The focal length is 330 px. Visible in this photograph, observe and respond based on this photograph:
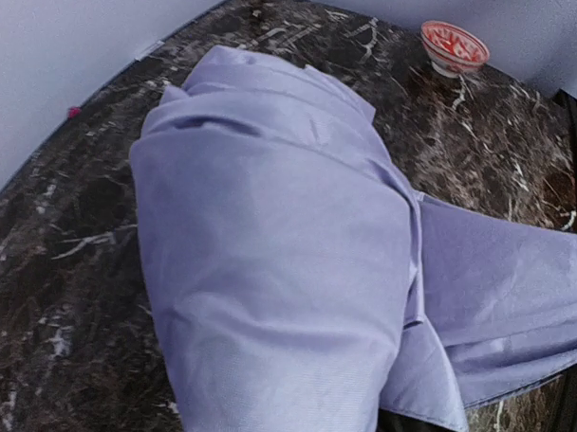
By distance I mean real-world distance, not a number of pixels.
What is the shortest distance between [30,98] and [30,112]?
0.072 ft

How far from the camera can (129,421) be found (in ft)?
0.231

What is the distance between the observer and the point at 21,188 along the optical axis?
331 millimetres

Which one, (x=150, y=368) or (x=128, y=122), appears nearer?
(x=150, y=368)

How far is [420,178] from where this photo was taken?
343 mm

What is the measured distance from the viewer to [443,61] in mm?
409

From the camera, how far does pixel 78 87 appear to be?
1.359 ft

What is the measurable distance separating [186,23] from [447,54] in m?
0.481

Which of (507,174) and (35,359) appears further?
(507,174)

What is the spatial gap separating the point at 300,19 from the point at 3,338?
65.4 cm

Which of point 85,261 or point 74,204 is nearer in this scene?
point 85,261

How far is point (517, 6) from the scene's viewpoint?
16.41 inches

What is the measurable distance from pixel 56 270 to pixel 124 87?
290 mm

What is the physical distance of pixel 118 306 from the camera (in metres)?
0.265

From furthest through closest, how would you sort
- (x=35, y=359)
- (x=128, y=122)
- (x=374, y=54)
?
1. (x=374, y=54)
2. (x=128, y=122)
3. (x=35, y=359)

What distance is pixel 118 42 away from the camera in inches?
17.32

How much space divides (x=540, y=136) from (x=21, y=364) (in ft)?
2.416

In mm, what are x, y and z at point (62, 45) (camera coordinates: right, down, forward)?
(-329, -254, 351)

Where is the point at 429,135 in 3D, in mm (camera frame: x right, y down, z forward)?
(179, -103, 379)

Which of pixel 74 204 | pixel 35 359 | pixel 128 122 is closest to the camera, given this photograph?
pixel 35 359

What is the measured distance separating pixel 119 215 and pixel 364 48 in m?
0.439

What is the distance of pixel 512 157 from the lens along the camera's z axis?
1.208 ft

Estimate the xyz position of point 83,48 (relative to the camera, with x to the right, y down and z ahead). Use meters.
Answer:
(-0.314, -0.261, 0.387)
